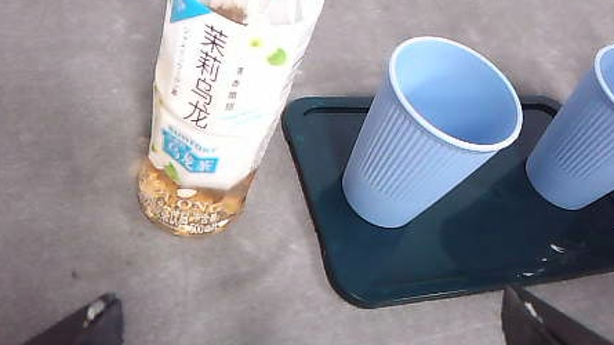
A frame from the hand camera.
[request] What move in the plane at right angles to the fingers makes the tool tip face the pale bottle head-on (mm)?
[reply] left by 37 mm; up by 19 mm
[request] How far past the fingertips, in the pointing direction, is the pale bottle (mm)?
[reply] 146 mm
